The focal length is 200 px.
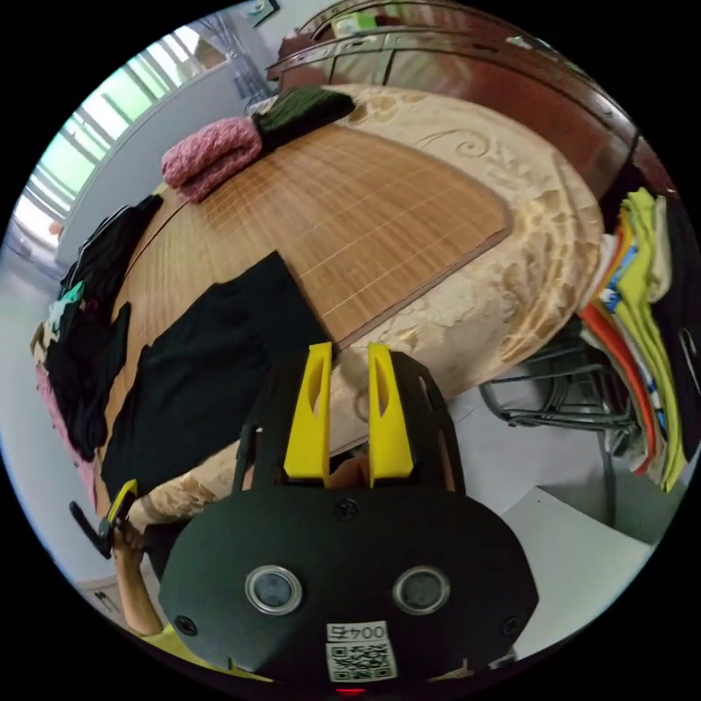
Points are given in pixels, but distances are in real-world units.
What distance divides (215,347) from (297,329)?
150 millimetres

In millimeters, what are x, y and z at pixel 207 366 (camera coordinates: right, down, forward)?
(-233, 19, 292)

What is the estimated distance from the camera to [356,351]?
262 millimetres

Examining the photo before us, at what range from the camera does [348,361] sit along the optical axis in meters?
0.262

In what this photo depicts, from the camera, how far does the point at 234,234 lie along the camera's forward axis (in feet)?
1.274

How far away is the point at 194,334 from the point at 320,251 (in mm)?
263

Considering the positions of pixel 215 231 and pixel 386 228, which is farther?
pixel 215 231

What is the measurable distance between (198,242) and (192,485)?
60.0 centimetres

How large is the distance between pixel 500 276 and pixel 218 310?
0.447m

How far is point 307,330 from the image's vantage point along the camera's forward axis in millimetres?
262

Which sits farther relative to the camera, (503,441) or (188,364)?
(503,441)

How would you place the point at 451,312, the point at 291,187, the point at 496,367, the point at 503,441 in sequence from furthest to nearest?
the point at 503,441 > the point at 291,187 > the point at 496,367 > the point at 451,312

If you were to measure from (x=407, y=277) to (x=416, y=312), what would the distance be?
0.184 feet

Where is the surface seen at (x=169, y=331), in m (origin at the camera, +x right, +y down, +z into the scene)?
(-0.403, -0.053, 0.351)

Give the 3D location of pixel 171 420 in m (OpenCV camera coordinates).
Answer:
(-0.359, 0.133, 0.307)

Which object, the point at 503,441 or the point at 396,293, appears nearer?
the point at 396,293

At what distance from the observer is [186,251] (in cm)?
42.8

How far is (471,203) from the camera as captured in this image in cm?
26.5

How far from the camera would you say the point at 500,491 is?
718 millimetres

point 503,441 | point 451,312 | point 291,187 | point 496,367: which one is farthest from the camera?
point 503,441

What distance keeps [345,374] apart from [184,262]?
0.548 meters

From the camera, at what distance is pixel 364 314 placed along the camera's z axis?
273 mm

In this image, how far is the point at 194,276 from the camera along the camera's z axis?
0.389 m
